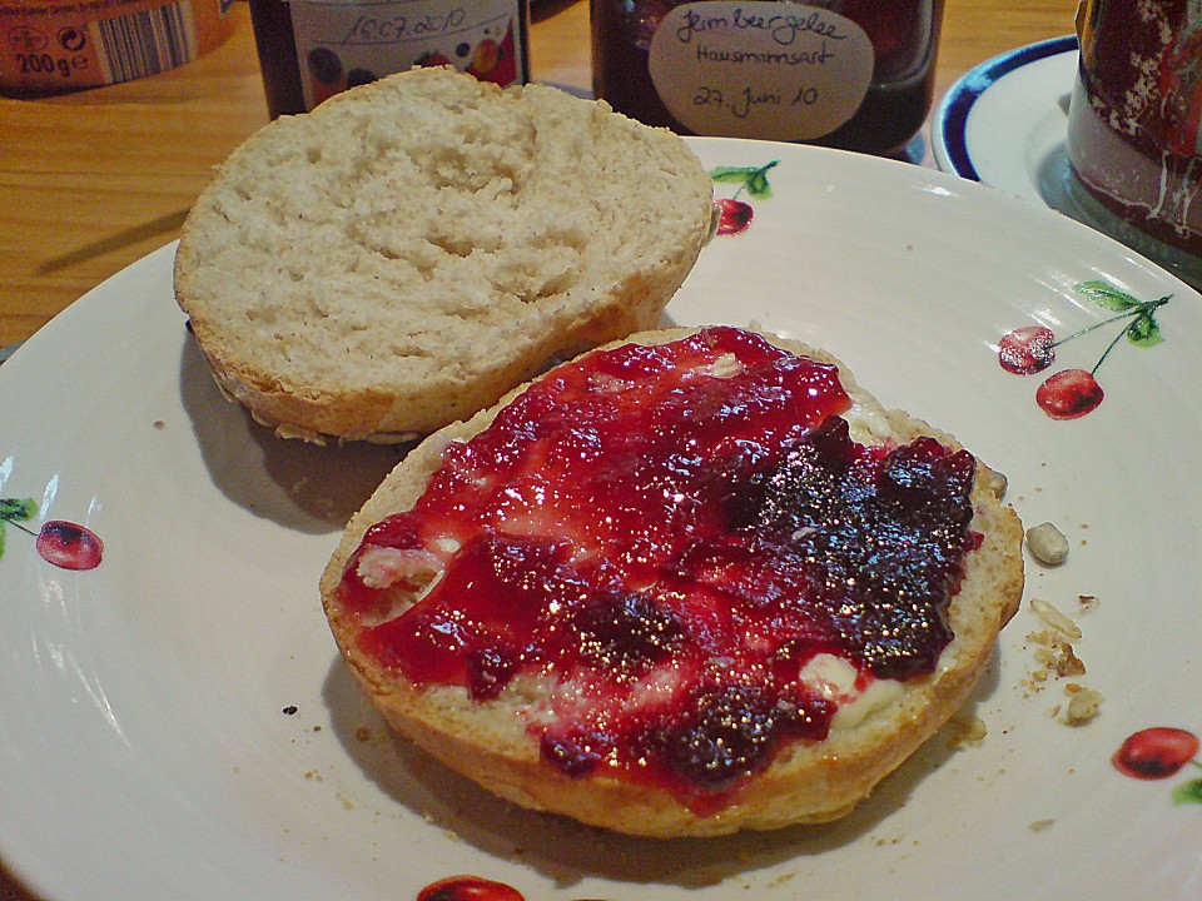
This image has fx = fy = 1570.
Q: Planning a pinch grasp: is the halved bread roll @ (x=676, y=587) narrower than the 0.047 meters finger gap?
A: No.
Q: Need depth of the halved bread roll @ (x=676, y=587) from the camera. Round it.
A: 0.20 meters.
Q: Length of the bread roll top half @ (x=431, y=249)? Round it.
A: 0.09 meters.
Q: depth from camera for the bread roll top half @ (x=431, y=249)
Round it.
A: 0.25 meters.
